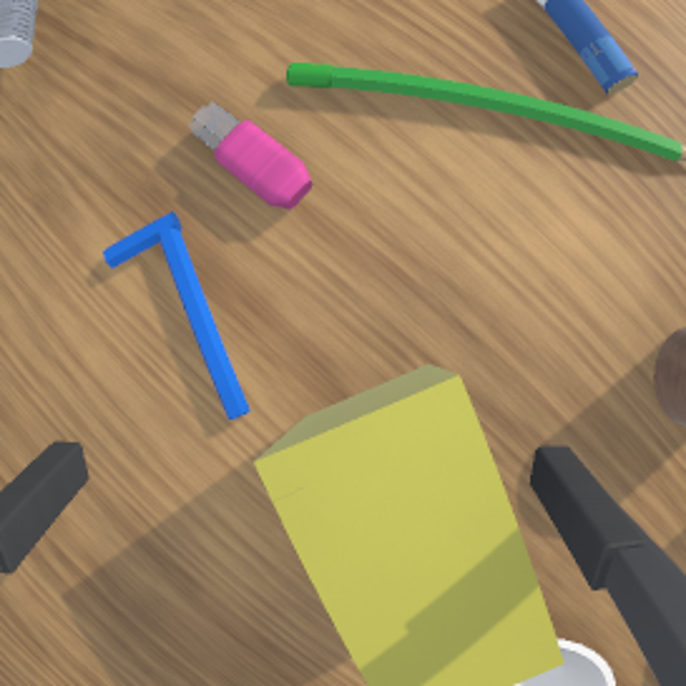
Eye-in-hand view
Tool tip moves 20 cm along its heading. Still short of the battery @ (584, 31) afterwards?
No
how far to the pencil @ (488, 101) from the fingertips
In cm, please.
12.4 cm
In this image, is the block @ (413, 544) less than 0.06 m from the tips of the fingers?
Yes
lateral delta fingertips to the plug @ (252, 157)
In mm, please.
Left by 18 mm
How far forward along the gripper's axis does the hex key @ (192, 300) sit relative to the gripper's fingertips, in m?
0.055 m
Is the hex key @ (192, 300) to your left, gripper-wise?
Yes
